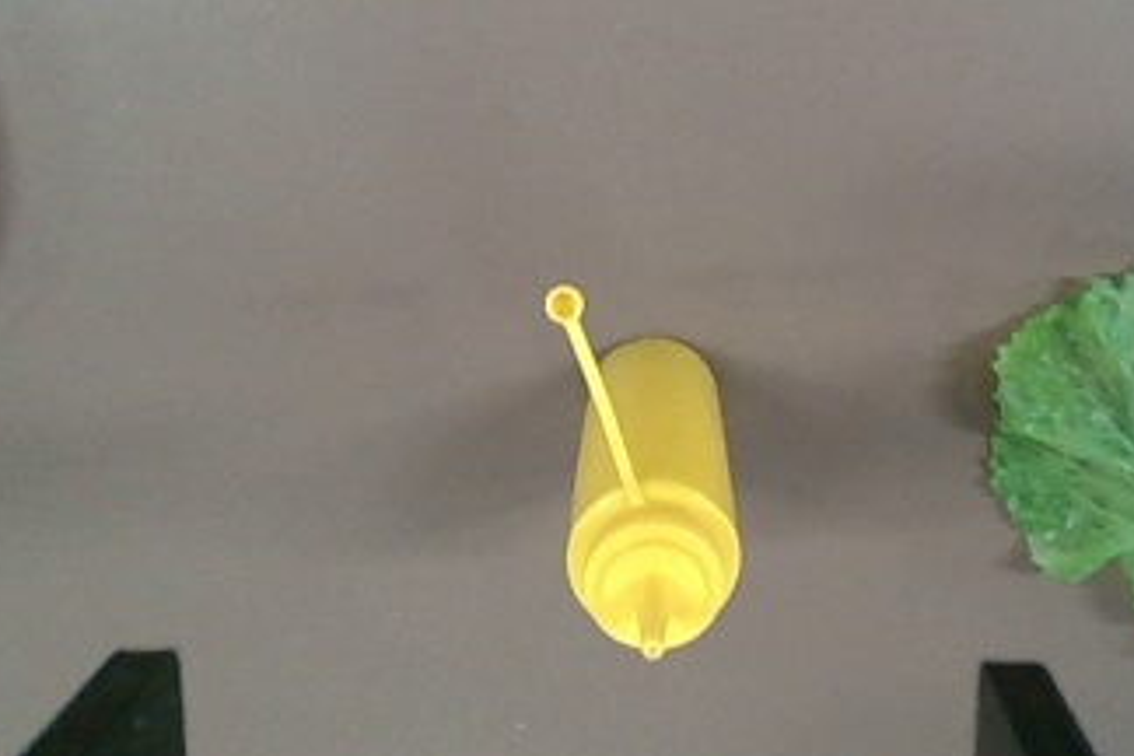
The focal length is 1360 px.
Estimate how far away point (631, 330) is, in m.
0.500
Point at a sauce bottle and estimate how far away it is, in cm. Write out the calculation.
Location: (649, 537)
Edges: (576, 476), (730, 466)
Size in the image = √((730 - 576)² + (476 - 466)²) = 154 px
True size ≈ 4.5 cm
Depth = focal length · true size / size in the image = 1360 · 4.5 / 154 = 39.7 cm
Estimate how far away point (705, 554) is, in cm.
35.9
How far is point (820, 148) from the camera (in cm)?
48.8
